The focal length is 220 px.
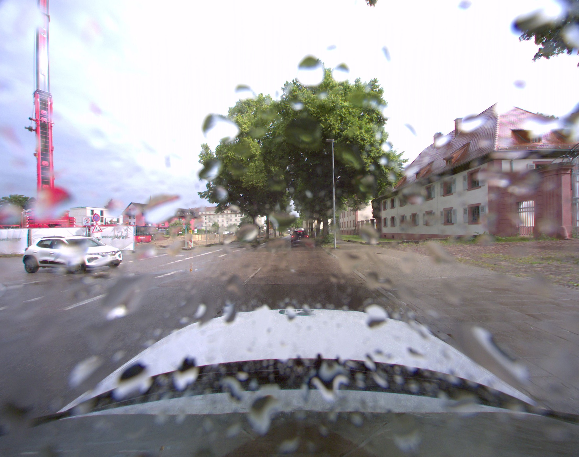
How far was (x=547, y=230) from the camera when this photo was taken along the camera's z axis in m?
13.2

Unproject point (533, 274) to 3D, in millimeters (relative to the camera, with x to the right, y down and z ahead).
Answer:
(6499, 1273, 5878)

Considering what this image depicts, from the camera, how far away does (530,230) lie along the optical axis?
16.2m

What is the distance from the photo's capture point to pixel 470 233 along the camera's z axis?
1916 centimetres

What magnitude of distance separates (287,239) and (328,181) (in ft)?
21.5

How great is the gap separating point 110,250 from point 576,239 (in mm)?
23774

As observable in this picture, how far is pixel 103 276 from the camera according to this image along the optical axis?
9.20 m

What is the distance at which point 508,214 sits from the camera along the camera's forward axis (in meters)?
15.9

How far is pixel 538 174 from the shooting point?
45.6 feet

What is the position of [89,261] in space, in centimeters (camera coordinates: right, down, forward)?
(-834, 139, 885)

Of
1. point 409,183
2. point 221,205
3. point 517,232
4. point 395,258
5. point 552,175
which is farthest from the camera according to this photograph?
point 409,183

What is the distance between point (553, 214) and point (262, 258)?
1742 cm

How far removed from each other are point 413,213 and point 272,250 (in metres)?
21.9

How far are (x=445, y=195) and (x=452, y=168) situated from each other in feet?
9.16

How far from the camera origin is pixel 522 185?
14.9 m

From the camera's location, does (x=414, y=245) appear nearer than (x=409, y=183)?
Yes

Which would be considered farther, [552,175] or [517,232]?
[517,232]

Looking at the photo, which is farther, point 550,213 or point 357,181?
point 357,181

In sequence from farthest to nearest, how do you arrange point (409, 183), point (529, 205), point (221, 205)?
point (409, 183) > point (221, 205) > point (529, 205)

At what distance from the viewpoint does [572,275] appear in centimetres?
553

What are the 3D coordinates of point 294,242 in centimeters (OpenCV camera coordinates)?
(13, 132, 1972)

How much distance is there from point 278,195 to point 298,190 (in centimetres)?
394

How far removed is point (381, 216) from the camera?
39428 millimetres
